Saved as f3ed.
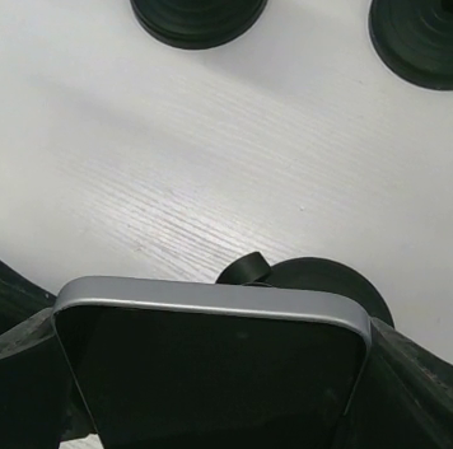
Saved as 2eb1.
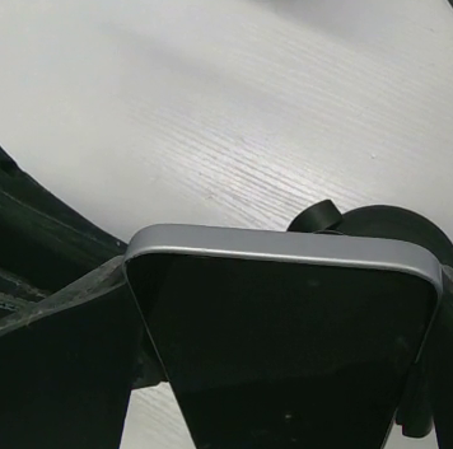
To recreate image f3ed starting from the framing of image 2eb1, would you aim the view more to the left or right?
right

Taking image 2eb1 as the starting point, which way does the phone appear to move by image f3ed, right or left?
left

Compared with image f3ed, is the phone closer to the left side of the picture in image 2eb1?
no

